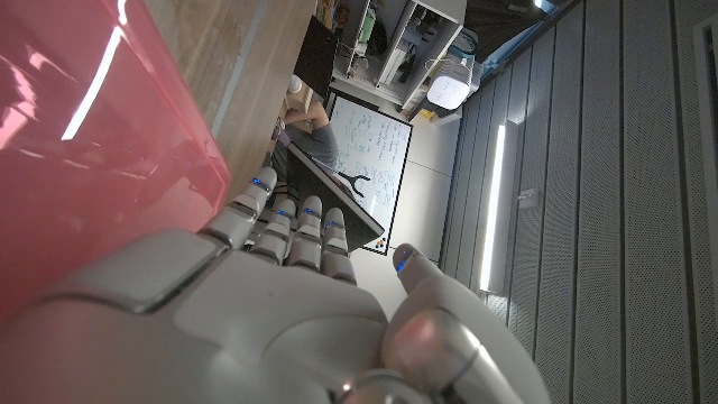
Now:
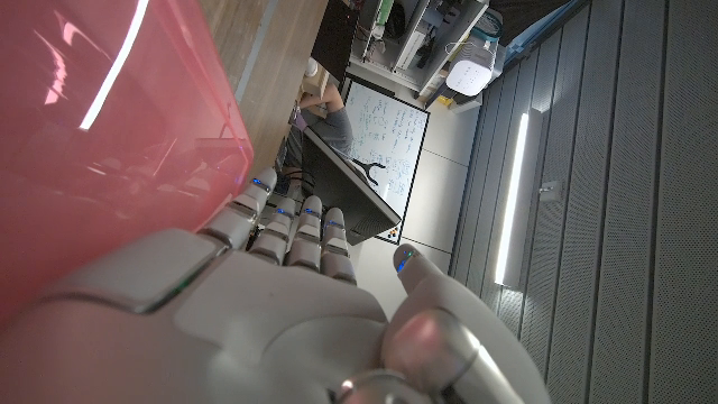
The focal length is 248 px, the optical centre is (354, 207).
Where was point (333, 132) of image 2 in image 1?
[319, 148]
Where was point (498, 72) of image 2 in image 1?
[475, 87]
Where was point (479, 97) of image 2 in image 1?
[459, 110]
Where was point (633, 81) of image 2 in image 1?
[596, 95]
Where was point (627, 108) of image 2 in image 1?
[593, 120]
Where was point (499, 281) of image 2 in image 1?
[485, 287]
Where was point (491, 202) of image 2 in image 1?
[474, 210]
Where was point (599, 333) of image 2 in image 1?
[579, 334]
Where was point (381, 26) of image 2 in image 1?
[364, 44]
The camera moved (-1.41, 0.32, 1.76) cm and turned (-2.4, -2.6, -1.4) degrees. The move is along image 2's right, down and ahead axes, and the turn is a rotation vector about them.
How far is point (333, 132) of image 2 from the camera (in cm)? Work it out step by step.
In image 1: (319, 148)
Lens distortion: small
Without the rotation = (319, 148) rotated by (2.4, 2.6, 1.4) degrees = (332, 137)
Disparity in y = 137 - 132 = 5 px, too small to triangulate
Depth by eye ≈ 151.9 cm
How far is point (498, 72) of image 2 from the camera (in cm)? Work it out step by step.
In image 1: (475, 87)
Lens distortion: small, but non-square pixels can throw off triangulation
Depth by eye ≈ 206.9 cm
